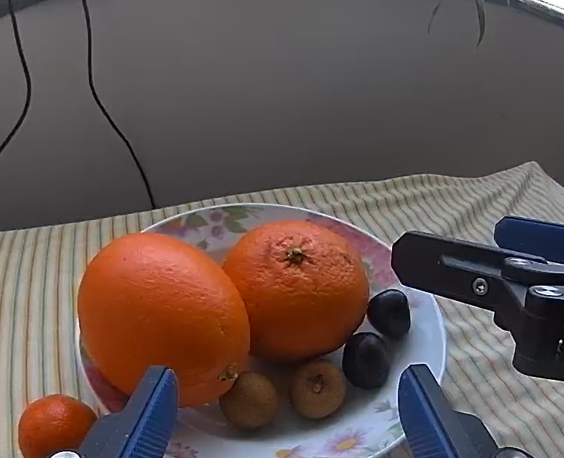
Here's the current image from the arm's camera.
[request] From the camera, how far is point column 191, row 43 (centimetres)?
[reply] 40.0 centimeters
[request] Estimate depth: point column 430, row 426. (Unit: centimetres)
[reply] 8.6 centimeters
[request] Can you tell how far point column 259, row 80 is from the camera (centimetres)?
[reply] 44.7 centimeters
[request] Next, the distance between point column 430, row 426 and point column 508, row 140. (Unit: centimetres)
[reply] 64.5 centimeters
